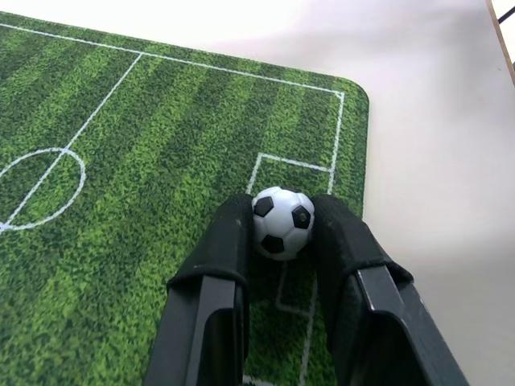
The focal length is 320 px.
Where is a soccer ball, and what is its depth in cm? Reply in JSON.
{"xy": [281, 223], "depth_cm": 8.9}
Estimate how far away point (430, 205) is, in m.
0.114
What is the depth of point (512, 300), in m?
0.096
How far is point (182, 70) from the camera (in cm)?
14.7
